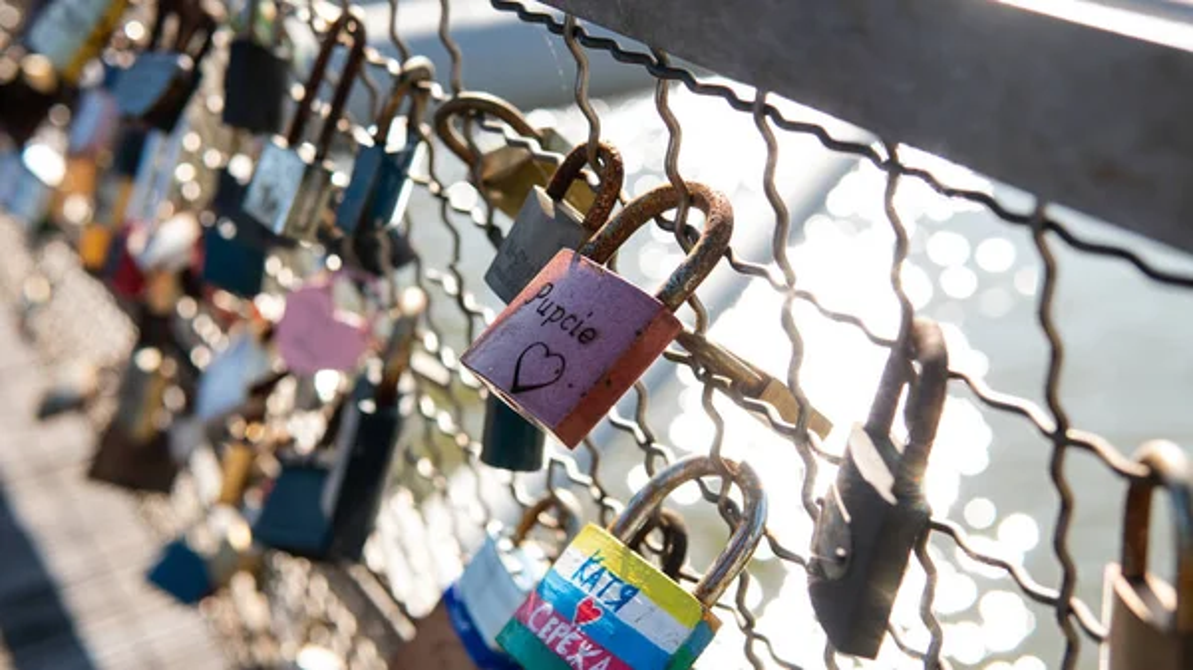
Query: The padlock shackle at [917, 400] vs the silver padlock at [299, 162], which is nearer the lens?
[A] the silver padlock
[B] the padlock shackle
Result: B
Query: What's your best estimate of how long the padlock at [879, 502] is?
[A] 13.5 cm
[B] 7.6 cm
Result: B
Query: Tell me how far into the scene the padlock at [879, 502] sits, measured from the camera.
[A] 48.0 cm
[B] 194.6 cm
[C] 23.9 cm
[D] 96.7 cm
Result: A
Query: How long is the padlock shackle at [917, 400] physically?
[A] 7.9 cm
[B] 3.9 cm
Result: B
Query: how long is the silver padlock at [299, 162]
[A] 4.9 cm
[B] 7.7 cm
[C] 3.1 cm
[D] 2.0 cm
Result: B
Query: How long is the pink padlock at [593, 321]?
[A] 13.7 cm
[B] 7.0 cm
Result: B
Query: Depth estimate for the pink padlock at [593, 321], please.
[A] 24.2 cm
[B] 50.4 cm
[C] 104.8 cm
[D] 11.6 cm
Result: B
